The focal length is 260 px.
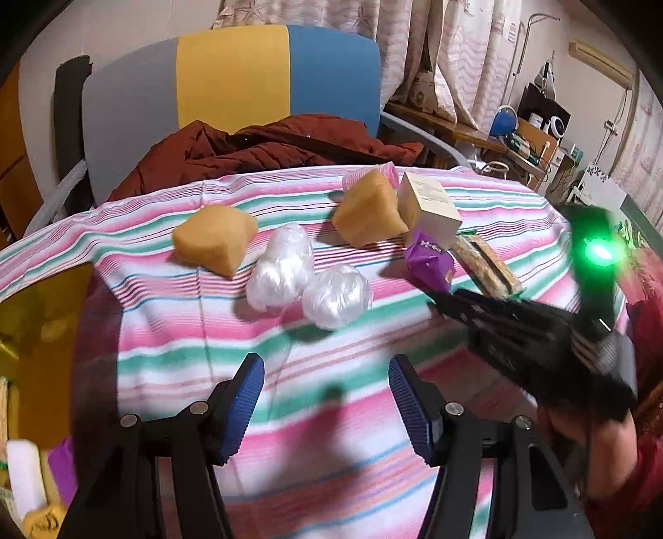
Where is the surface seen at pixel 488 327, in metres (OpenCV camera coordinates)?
(0.099, 0.023, 0.130)

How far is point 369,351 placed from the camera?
0.174m

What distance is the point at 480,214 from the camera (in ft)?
1.147

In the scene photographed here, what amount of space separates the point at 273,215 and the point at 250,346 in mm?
152

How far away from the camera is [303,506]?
0.344 feet

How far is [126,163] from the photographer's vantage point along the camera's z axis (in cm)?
57.5

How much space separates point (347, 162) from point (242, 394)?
1.565ft

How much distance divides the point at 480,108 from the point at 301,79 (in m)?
1.188

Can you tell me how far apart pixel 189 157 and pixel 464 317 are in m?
0.533

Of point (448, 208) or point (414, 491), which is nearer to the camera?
point (414, 491)

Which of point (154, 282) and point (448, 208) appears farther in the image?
point (448, 208)

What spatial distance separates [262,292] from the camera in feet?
0.550

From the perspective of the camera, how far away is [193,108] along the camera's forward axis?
0.574 m

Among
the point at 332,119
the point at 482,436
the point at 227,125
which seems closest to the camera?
the point at 482,436

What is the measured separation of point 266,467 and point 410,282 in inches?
7.47

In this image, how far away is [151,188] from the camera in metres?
0.356

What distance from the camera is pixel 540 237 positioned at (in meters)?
0.353

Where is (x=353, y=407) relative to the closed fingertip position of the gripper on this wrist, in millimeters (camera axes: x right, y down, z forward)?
(18, 38, 16)

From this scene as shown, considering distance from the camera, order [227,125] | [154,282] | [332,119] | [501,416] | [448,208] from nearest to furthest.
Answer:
[501,416], [154,282], [448,208], [332,119], [227,125]

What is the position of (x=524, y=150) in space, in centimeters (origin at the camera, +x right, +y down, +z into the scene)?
(134.7, -94.2, 113.1)

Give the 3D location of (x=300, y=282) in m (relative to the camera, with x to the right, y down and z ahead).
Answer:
(-0.017, -0.005, 0.174)

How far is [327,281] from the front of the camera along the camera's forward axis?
16.1 centimetres

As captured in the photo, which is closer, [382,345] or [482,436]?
[482,436]

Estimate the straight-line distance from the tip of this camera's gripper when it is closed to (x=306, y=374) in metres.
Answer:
0.037

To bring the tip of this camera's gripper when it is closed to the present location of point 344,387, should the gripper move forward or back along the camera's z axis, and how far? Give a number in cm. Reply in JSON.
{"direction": "forward", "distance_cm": 2.4}

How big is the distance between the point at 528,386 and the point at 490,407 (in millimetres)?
69

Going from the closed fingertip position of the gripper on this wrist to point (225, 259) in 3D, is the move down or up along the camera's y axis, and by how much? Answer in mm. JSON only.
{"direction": "up", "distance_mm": 60}
